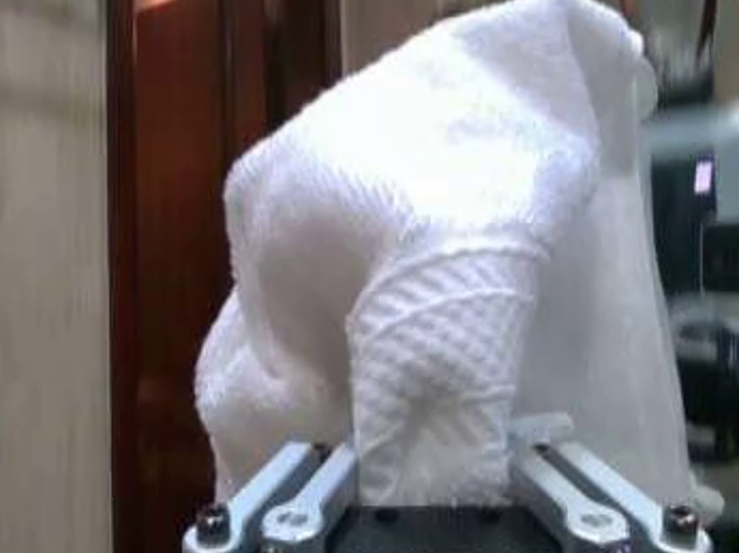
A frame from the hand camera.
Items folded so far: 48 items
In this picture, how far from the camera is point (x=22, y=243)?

Approximately 1072 millimeters

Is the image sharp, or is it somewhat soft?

The image is somewhat soft and blurry, especially in the background.

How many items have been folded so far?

48 items

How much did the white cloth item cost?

Can't tell from the photo.

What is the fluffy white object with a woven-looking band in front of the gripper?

It is a towel.

